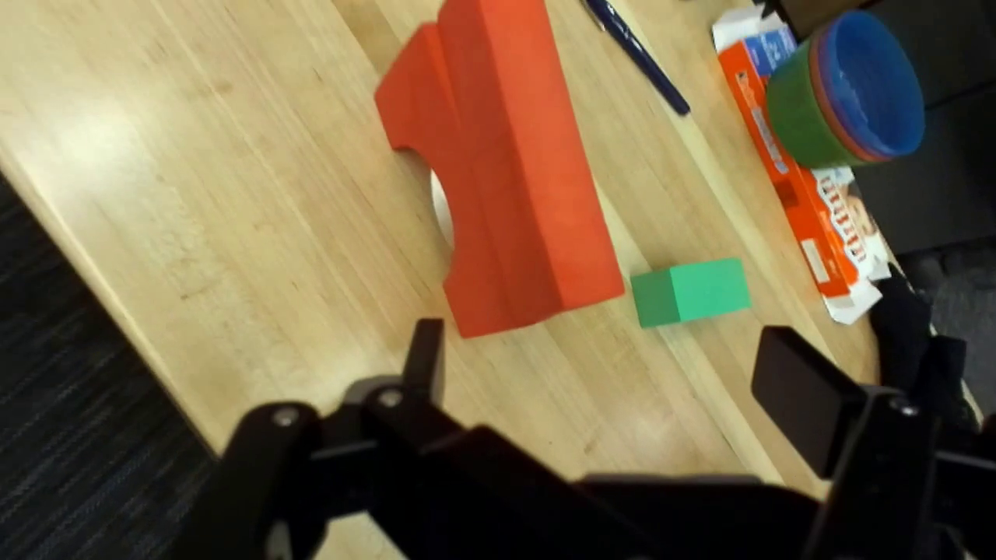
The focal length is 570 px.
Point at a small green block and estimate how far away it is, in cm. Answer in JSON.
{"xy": [692, 291], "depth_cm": 38.3}
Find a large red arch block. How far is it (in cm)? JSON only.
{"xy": [530, 170], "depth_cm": 23.8}
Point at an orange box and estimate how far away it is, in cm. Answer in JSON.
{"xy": [794, 180], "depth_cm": 49.5}
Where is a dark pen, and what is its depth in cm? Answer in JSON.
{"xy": [639, 57], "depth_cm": 44.6}
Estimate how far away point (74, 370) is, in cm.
107.6
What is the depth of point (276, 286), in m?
0.289
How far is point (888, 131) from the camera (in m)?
0.483
